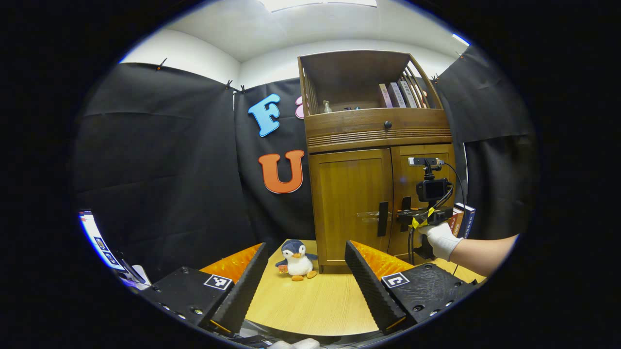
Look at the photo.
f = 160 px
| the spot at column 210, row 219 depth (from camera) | 72 centimetres |
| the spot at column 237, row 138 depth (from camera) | 98 centimetres |
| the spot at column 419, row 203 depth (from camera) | 43 centimetres |
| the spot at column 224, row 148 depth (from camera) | 87 centimetres |
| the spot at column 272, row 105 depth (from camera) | 97 centimetres |
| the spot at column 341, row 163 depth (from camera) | 48 centimetres |
